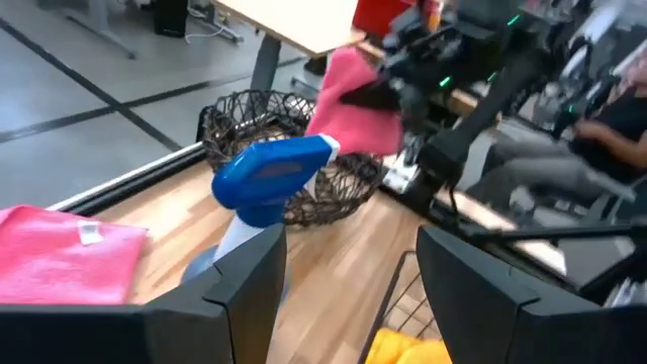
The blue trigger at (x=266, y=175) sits 11.4 centimetres from the gripper's fingertips.
